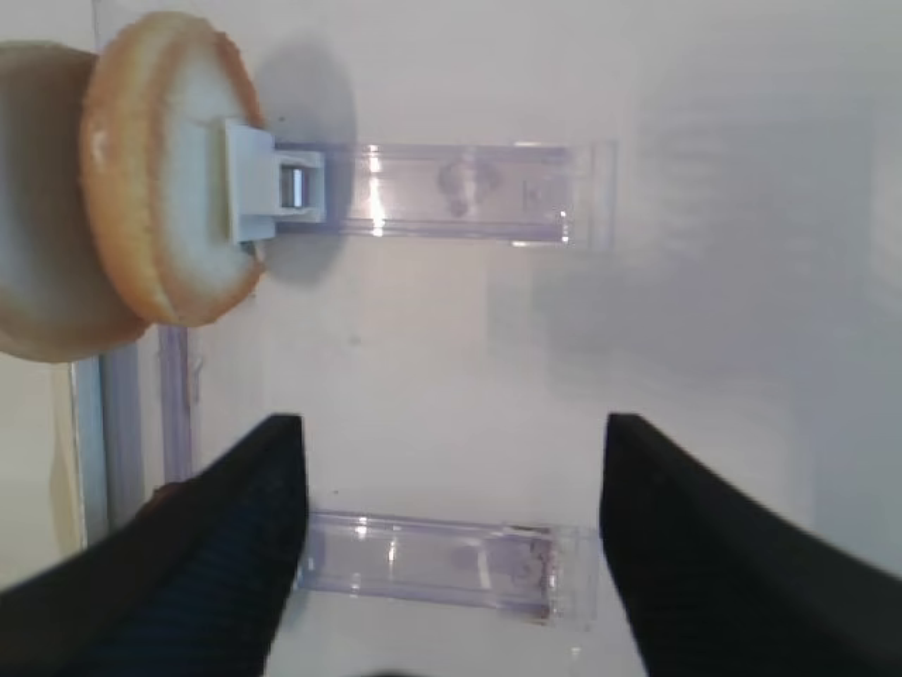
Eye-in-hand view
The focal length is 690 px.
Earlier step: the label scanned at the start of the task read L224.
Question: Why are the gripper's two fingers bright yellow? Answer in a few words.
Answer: They aren't yellow; they're black.

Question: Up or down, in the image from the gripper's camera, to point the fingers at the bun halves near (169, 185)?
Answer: up

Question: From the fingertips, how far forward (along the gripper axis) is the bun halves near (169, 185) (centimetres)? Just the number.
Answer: 8.0

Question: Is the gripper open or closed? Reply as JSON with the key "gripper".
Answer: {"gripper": "open"}

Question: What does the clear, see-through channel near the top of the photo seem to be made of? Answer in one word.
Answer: Plastic

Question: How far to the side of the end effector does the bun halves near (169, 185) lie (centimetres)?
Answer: left: 7.5

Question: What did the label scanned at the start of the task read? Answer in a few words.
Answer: It read L224.

